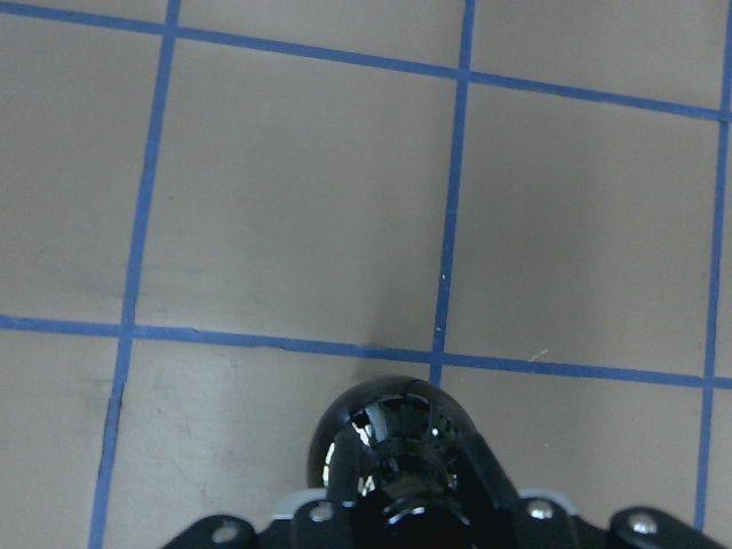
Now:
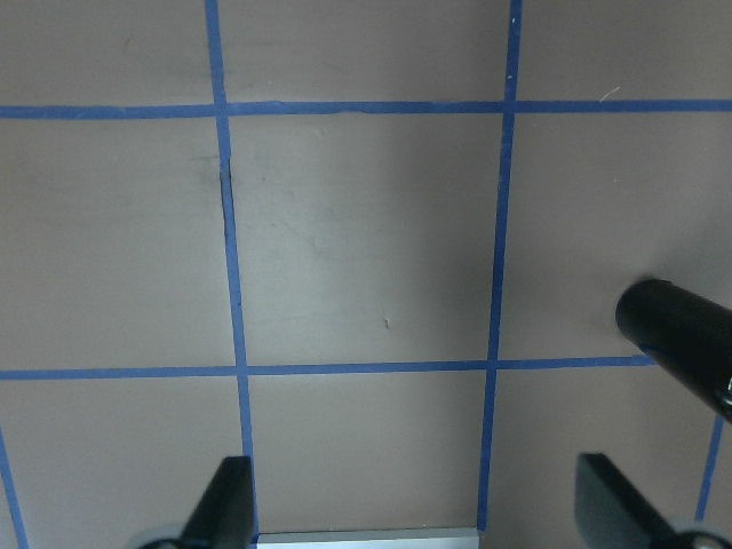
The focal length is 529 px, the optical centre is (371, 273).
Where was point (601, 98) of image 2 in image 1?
[529, 359]
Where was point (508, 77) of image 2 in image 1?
[436, 329]
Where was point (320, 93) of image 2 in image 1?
[239, 324]
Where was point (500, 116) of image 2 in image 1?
[426, 366]
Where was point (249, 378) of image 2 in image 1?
out of view
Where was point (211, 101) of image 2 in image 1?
[117, 321]
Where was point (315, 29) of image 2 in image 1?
[242, 262]
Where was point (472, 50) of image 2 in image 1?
[401, 300]
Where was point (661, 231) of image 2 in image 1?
[600, 508]
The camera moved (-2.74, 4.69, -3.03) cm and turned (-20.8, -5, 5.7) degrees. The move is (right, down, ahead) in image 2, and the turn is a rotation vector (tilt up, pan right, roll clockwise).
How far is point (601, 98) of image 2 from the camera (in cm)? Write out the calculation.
Same point in image 1: (529, 359)
Lens distortion: small
With the camera's turn undone = (529, 359) rotated by (20.8, 5, -5.7) degrees = (582, 145)
Parallax in y = 145 - 98 = 47 px
Pixels from centre = 145 - 273 = -128 px
Depth = (focal length * move down - pixels from centre * move ahead) / parallax = (529 * 4.69 - (-128) * (-3.03)) / 47 = (2481.01 - 387.84) / 47 = 2093.17 / 47 = 44.5 cm
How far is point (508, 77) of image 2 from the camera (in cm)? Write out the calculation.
Same point in image 1: (436, 329)
Lens distortion: small
With the camera's turn undone = (436, 329) rotated by (20.8, 5, -5.7) degrees = (482, 124)
Parallax in y = 124 - 77 = 47 px
Pixels from centre = 124 - 273 = -149 px
Depth = (focal length * move down - pixels from centre * move ahead) / parallax = (529 * 4.69 - (-149) * (-3.03)) / 47 = (2481.01 - 451.47) / 47 = 2029.54 / 47 = 43.2 cm
